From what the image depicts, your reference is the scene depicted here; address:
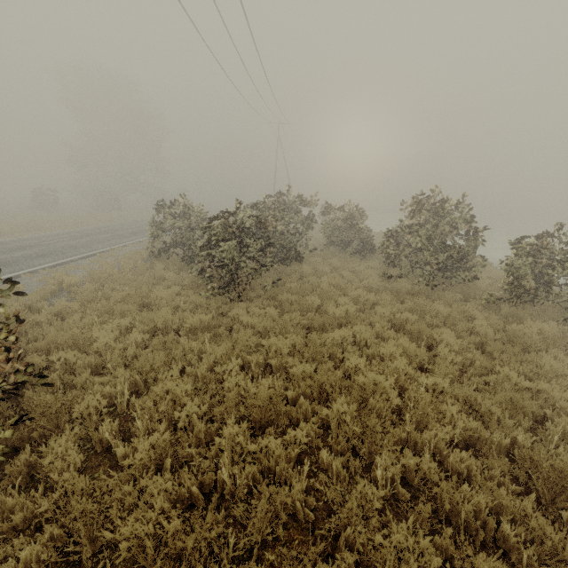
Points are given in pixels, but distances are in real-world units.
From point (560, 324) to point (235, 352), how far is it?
31.5ft

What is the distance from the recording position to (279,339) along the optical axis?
6.53 meters

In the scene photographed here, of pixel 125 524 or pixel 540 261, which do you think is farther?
pixel 540 261

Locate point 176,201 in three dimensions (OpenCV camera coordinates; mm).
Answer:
(-4761, -3625, 12539)

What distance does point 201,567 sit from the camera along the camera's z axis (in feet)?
8.39

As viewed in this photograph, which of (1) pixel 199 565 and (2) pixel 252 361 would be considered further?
(2) pixel 252 361

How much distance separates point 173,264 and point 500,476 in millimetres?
12129

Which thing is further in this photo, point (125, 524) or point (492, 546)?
point (492, 546)

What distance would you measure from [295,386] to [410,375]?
2.33m

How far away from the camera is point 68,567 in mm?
2852

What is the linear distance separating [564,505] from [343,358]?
389 cm

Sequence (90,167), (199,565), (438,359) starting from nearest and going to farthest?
(199,565) < (438,359) < (90,167)

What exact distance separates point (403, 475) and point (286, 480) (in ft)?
5.13

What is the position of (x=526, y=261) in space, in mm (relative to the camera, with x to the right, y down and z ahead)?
(7345, -685, 8594)

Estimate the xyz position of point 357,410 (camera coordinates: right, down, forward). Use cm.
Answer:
(116, 200, 450)

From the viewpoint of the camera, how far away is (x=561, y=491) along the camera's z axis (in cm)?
365

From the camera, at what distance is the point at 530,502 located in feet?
10.8

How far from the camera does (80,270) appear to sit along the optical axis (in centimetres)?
1208

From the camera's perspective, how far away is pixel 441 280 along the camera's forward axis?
11727mm

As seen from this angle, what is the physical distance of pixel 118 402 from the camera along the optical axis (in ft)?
15.7

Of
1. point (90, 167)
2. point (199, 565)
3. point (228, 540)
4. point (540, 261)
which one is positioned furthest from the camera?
point (90, 167)
